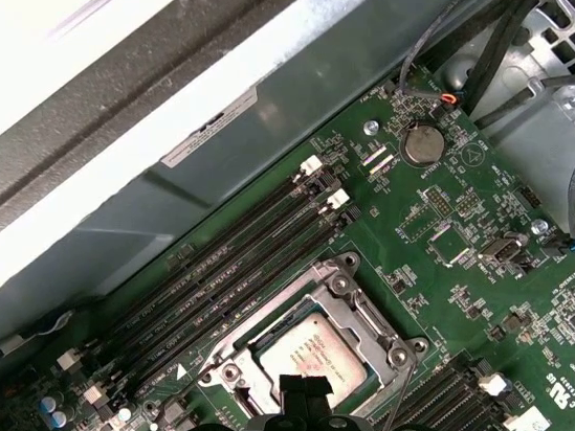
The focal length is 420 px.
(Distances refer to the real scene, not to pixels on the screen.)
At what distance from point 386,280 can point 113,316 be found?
14.1cm

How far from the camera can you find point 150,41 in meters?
0.064

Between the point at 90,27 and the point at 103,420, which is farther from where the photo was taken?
the point at 90,27

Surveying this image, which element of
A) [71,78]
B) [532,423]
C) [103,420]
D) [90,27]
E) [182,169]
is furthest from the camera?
[90,27]

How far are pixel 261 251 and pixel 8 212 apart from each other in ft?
0.496

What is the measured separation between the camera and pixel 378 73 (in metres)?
0.210

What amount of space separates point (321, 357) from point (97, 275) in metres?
0.110

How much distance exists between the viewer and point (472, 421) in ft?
0.677

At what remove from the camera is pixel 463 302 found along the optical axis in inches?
8.42

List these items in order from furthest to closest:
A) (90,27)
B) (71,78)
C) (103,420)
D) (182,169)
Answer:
(90,27)
(103,420)
(182,169)
(71,78)

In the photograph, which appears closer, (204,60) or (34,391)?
(204,60)

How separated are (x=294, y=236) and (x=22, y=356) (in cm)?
14.3

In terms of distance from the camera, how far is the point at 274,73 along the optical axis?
0.106 metres

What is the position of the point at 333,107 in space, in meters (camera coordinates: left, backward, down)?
(-0.022, -0.196, -0.051)

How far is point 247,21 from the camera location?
66 millimetres

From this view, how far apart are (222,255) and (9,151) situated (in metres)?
0.151

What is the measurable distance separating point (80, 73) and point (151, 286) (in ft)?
0.530

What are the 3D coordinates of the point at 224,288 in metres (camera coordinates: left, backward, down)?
(0.032, -0.209, 0.037)

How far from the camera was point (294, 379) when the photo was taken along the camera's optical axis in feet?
0.471

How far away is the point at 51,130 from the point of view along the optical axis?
62 millimetres

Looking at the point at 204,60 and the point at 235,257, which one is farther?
the point at 235,257

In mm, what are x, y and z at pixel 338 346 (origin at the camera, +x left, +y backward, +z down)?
(-25, -202, 64)

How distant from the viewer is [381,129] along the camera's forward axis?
0.218m
